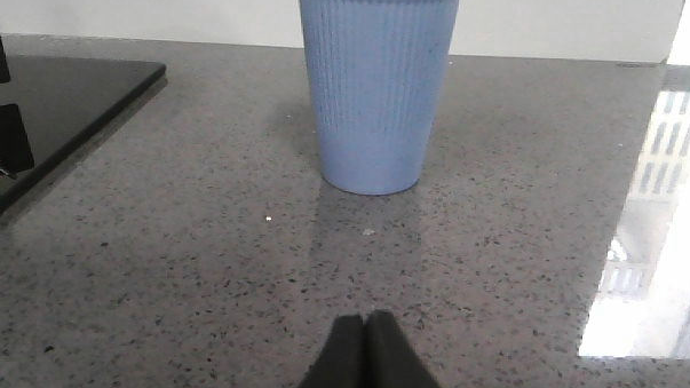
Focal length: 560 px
Q1. Need the left-right offset of the cup located at (380, 79) wrt the fingertips. [millimetres] Answer in JSON. Positive means left.
A1. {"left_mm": -4}

